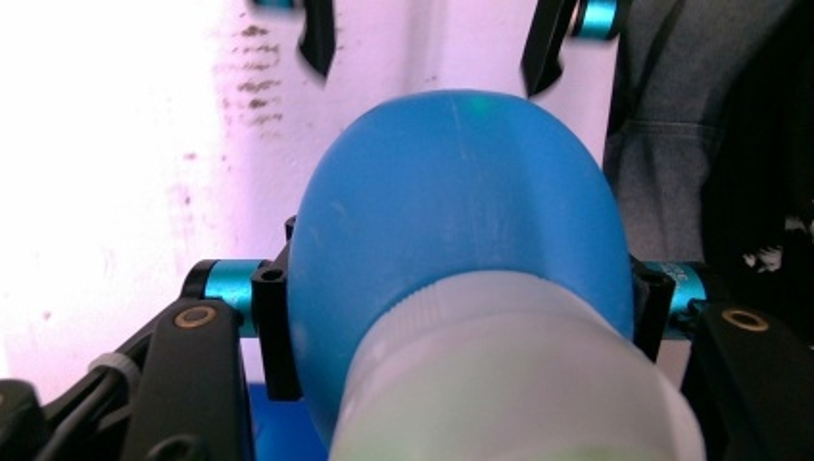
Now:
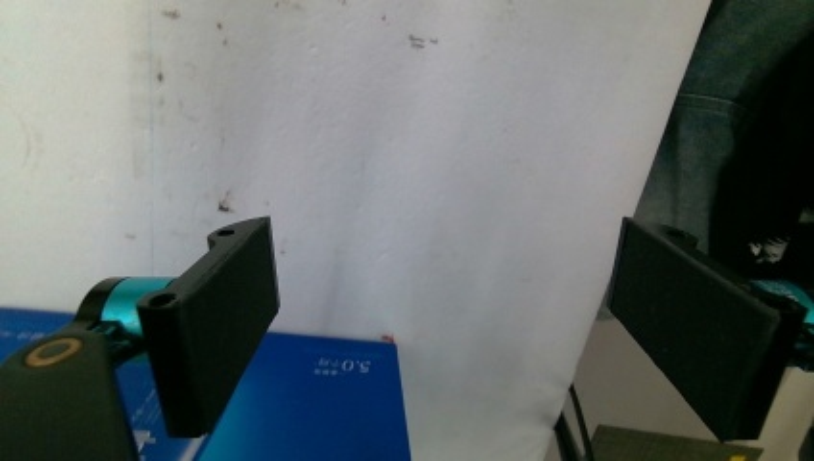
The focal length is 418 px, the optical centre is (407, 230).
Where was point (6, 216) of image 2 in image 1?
[96, 314]
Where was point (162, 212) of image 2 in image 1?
hidden
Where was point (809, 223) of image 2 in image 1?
[795, 230]
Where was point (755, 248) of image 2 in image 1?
[749, 260]
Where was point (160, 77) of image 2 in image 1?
[187, 200]
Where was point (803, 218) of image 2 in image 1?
[788, 225]
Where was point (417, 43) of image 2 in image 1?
hidden
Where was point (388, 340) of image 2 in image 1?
hidden
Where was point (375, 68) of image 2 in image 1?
hidden
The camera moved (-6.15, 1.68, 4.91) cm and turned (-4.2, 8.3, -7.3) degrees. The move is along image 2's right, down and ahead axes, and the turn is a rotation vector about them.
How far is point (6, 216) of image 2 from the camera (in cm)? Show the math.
In image 1: (96, 314)
Lens distortion: small
Without the rotation = (96, 314) rotated by (4.2, -8.3, 7.3) degrees = (-14, 243)
Shift in y = 243 - 216 = 27 px
Pixels from centre = 243 - 230 = 13 px
Depth = (focal length × move down - pixels from centre × move ahead) / shift = (418 × 1.68 - 13 × 4.91) / 27 = (702.24 - 63.83) / 27 = 638.41 / 27 = 23.6 cm
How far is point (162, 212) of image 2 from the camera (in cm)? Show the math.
In image 1: hidden, so can't triangulate
Estimated depth ≈ 24.0 cm
